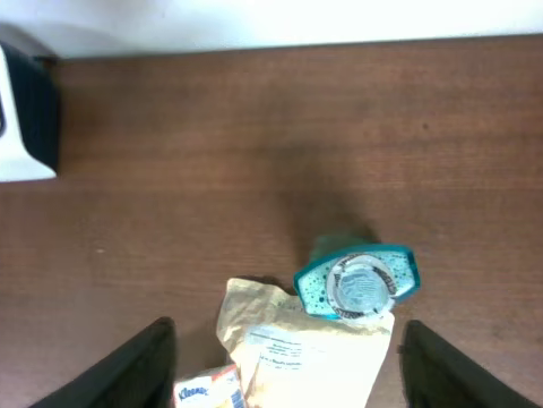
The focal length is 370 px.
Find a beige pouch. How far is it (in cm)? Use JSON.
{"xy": [309, 358], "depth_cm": 29.4}
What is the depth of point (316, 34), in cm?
36.1
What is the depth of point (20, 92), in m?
0.337
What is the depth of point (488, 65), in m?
0.348
